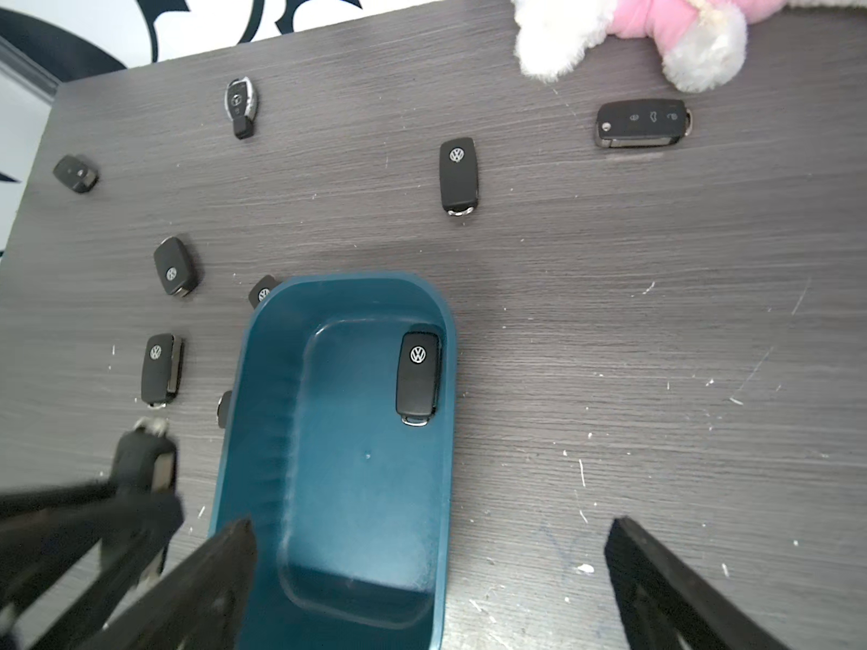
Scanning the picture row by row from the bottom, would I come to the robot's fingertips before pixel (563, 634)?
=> no
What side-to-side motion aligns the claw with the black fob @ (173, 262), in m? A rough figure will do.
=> 0.29 m to the left
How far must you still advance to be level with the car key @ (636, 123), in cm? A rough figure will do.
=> ~27 cm
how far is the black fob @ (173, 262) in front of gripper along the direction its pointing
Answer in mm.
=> ~318 mm
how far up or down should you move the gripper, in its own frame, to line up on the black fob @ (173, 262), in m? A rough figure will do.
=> 0.03 m down
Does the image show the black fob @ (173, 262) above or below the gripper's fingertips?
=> above
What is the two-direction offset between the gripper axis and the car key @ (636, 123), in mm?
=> 153 mm to the right and 94 mm up
